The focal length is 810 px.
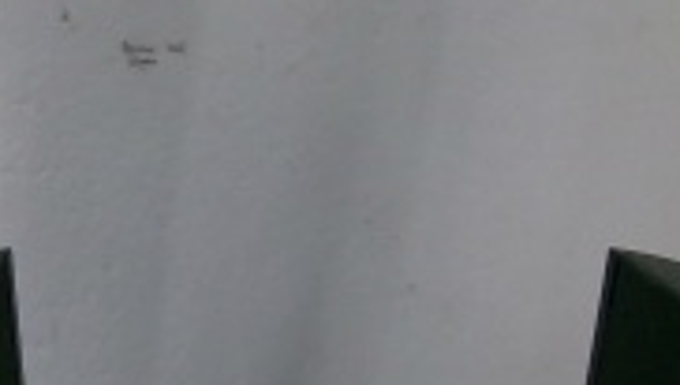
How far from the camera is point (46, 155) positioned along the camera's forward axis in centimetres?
20.5

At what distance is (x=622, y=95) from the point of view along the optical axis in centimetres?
21.5

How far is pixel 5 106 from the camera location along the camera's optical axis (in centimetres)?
20.4

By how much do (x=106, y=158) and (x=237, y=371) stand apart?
65 mm

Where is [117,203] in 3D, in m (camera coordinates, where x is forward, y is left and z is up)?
(0.207, 0.058, -0.003)

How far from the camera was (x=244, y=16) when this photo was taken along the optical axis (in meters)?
0.21

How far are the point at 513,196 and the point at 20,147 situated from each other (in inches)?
5.01

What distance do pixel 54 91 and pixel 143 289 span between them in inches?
2.21

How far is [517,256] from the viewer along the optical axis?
214 mm

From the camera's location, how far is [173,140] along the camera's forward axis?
0.21 metres

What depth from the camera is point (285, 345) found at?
21.0cm

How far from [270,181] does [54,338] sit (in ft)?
0.23

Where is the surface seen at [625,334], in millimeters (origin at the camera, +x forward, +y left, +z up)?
(106, -35, -18)

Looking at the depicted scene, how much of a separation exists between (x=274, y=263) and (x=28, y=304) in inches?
2.62

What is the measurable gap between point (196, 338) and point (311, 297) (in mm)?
32

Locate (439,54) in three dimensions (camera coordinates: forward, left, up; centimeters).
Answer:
(21.2, -2.4, 3.4)

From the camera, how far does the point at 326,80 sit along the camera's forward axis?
0.689 feet

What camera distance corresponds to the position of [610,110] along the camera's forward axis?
0.706ft
